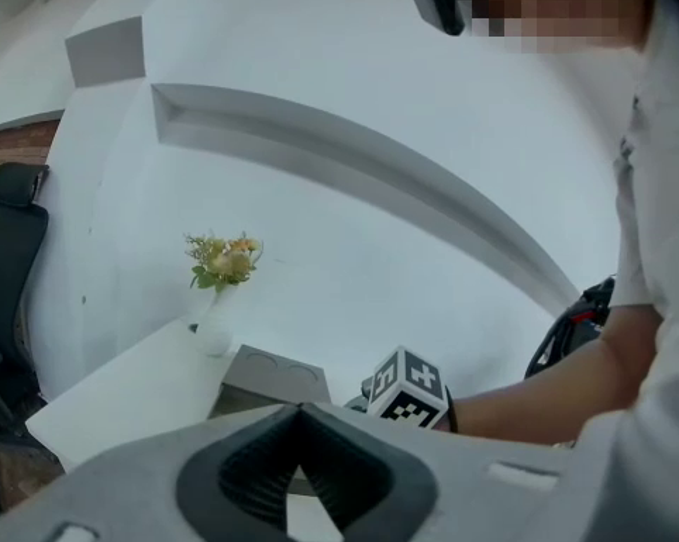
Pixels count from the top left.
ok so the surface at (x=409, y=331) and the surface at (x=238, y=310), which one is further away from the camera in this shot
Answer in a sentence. The surface at (x=409, y=331) is further.
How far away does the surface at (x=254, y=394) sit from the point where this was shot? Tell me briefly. 35.0 centimetres or so.
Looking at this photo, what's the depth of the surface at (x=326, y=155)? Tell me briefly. Approximately 72.1 centimetres.
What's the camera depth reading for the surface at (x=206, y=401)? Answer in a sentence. It's 32.3 centimetres away.
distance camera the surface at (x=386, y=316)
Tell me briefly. Depth: 81.8 centimetres.
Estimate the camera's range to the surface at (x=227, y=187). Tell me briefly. 65.4 centimetres, roughly.
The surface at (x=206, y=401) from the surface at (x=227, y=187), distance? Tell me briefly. roughly 66.0 centimetres
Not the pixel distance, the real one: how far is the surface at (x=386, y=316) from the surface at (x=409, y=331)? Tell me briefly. Approximately 12.9 centimetres.
